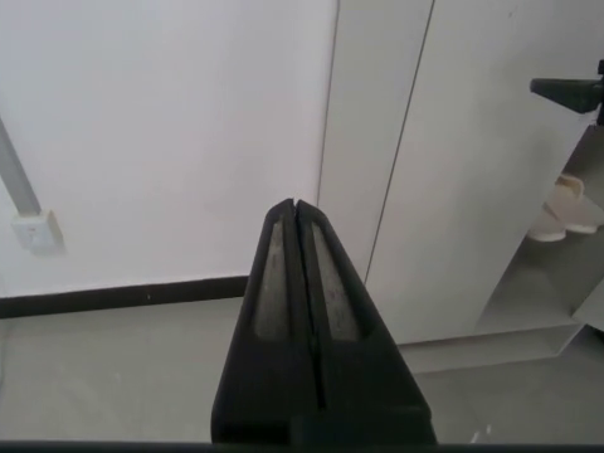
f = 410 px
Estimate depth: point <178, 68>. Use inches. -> 22.9 in
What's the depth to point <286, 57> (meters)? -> 0.608 m
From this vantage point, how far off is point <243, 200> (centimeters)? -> 74.4 cm
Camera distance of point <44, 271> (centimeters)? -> 74.7 cm
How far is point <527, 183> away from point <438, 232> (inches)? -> 4.6 in
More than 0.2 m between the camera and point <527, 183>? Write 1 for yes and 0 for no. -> 1
